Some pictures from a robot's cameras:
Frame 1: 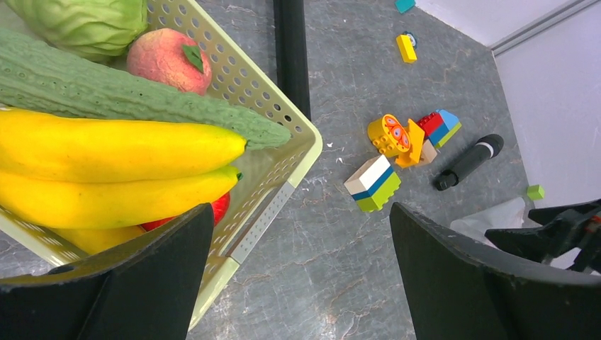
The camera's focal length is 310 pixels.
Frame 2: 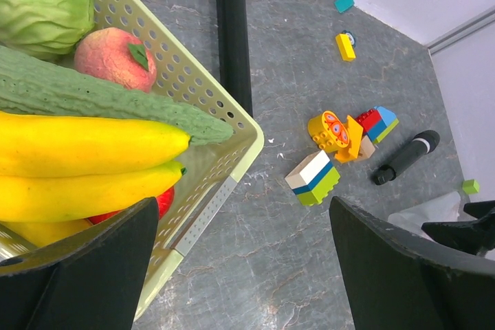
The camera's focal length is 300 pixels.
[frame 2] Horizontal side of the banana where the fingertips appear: right
